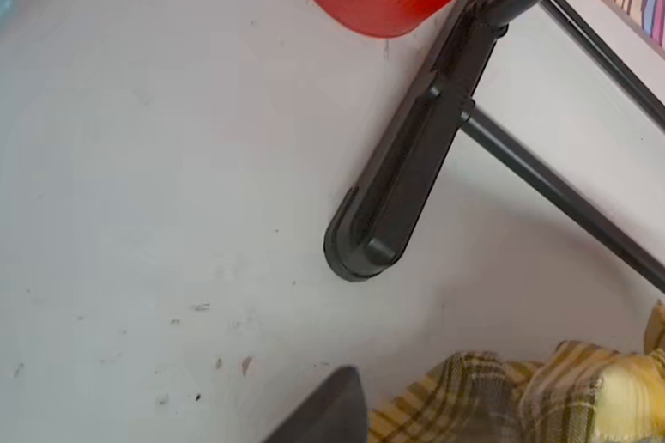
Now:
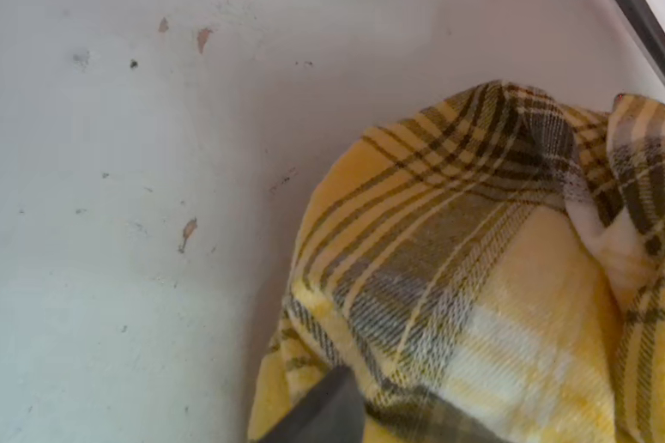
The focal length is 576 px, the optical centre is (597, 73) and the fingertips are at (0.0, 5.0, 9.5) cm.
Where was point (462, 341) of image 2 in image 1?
out of view
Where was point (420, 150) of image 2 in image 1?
[403, 424]
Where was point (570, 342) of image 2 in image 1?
out of view
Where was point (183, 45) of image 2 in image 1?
[232, 374]
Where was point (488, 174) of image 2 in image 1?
[456, 435]
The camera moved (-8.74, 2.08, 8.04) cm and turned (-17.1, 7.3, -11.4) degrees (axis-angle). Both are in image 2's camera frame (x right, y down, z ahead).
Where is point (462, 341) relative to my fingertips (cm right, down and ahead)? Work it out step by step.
Same point in image 1: out of view, so can't triangulate
Depth by eye ≈ 15.3 cm
Right of the camera ≈ -3.6 cm
Down from the camera ≈ 6.7 cm
From the fingertips = (right, down, depth) − fingertips = (-3.6, 6.7, 15.3) − (0.0, 5.0, 9.5) = (-3.6, 1.7, 5.8) cm
Between the fingers? no
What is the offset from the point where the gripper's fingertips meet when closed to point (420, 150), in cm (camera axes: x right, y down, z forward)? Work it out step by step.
Same point in image 1: (403, 424)
Lens distortion: small
With the camera's turn undone = (403, 424) rotated by (17.1, -7.3, 11.4) degrees = (299, 185)
Parallax in x = 299 − 420 = -121 px
Pixels from centre = 299 − 597 = -298 px
Depth = (focal length × move right − pixels from centre × move ahead) / parallax = (576 × (-8.74) − (-298) × 8.04) / (-121) = (-5034.24 − (-2395.92)) / (-121) = -2638.32 / (-121) = 21.8 cm
Right of the camera ≈ -6.7 cm
Down from the camera ≈ 2.7 cm
From the fingertips = (right, down, depth) − fingertips = (-6.7, 2.7, 21.8) − (0.0, 5.0, 9.5) = (-6.7, -2.3, 12.3) cm
Between the fingers? no
